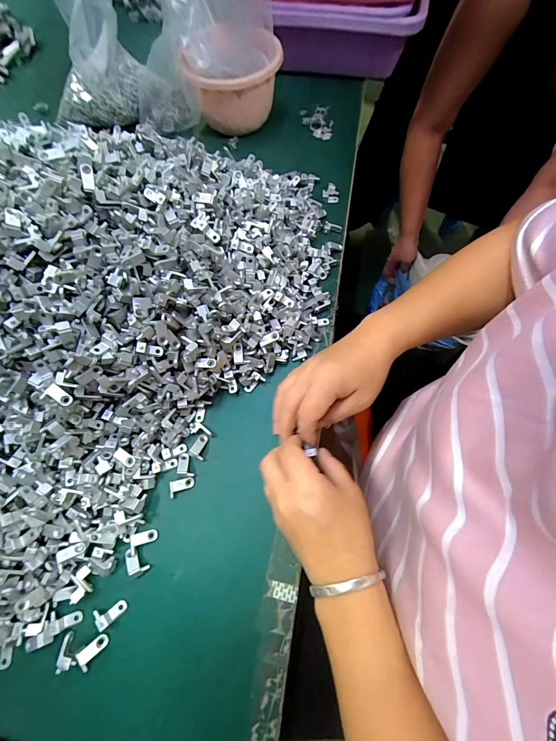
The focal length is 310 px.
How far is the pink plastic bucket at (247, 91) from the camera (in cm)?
44.7
